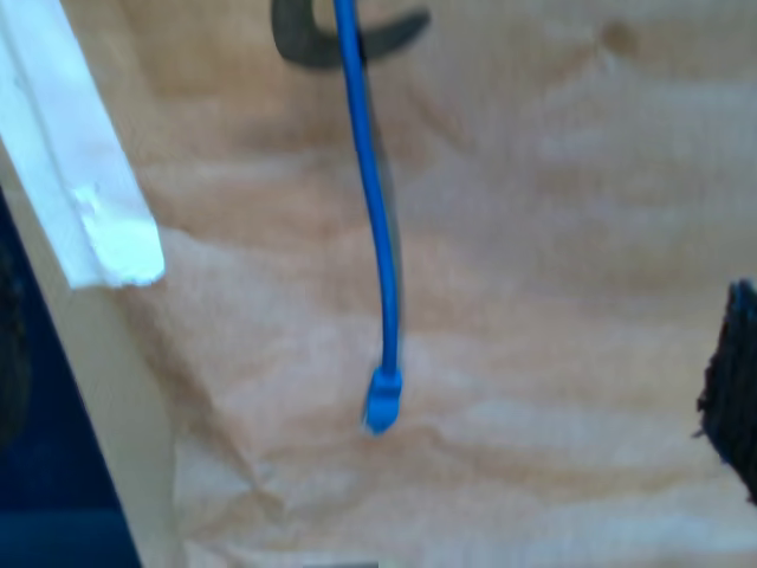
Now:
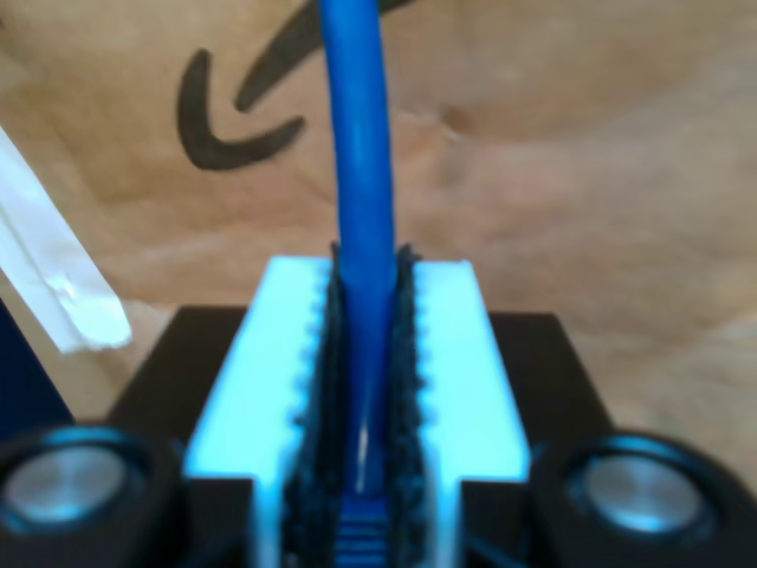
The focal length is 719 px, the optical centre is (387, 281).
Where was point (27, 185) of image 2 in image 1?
[67, 57]
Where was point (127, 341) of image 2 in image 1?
[157, 279]
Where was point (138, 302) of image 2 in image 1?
[180, 232]
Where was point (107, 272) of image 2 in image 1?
[145, 188]
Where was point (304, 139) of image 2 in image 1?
[423, 41]
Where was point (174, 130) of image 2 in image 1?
[265, 6]
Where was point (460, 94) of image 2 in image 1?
[634, 8]
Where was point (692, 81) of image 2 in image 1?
out of view
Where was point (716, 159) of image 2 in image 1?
out of view
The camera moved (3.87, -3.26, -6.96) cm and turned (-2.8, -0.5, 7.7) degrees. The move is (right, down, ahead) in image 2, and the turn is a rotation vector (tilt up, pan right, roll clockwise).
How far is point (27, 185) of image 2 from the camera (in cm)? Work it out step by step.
Match in image 1: (67, 57)
Lens distortion: small
Corrected for the turn = (67, 57) rotated by (2.8, 0.5, -7.7) degrees = (40, 64)
Parallax in y = 64 − 185 = -121 px
Pixels from centre = 64 − 281 = -217 px
Depth = (focal length × move down − pixels from centre × move ahead) / parallax = (719 × (-3.26) − (-217) × (-6.96)) / (-121) = (-2343.94 − 1510.32) / (-121) = -3854.26 / (-121) = 31.9 cm
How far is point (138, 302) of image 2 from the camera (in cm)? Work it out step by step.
Match in image 1: (180, 232)
Lens distortion: small
Corrected for the turn = (180, 232) rotated by (2.8, 0.5, -7.7) degrees = (179, 225)
Parallax in y = 225 − 302 = -77 px
Pixels from centre = 225 − 281 = -56 px
Depth = (focal length × move down − pixels from centre × move ahead) / parallax = (719 × (-3.26) − (-56) × (-6.96)) / (-77) = (-2343.94 − 389.76) / (-77) = -2733.7 / (-77) = 35.5 cm
